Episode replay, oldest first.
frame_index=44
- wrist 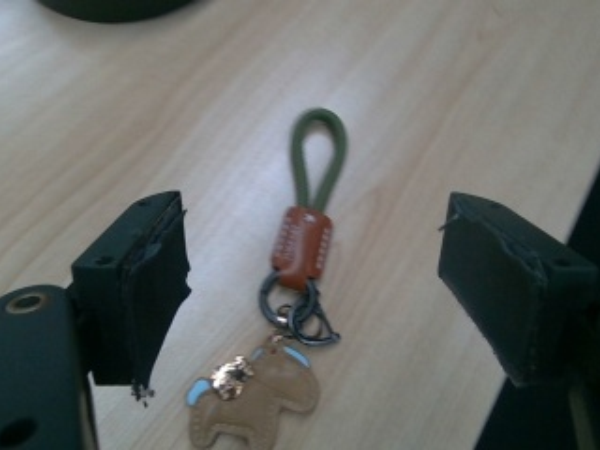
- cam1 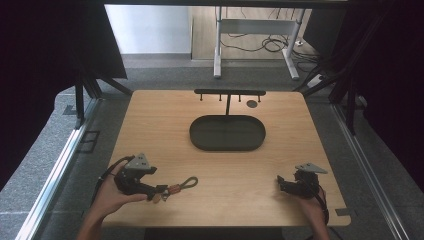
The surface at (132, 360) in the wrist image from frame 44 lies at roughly 7.5 cm from the camera.
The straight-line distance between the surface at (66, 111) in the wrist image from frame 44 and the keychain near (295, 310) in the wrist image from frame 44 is 17.2 cm.
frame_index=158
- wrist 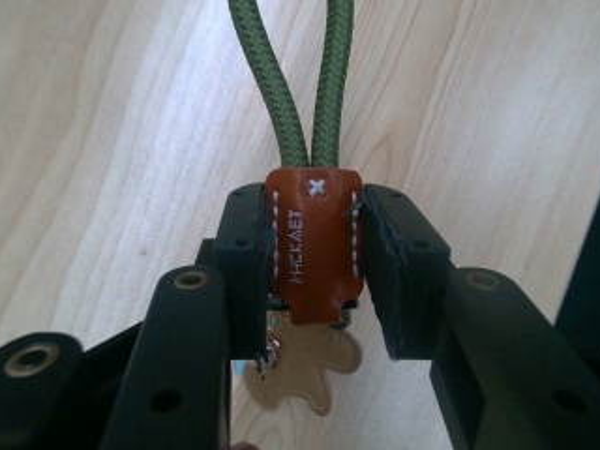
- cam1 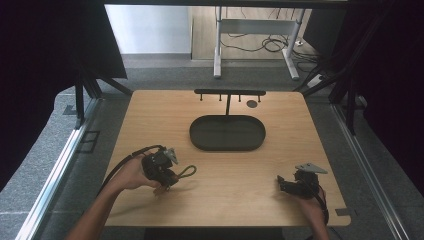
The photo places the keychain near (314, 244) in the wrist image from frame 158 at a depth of 10.4 cm.
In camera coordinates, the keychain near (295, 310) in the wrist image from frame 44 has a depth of 19.2 cm.
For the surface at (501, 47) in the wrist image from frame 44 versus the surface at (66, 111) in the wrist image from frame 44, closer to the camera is the surface at (66, 111) in the wrist image from frame 44.
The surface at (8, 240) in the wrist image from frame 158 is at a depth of 15.8 cm.
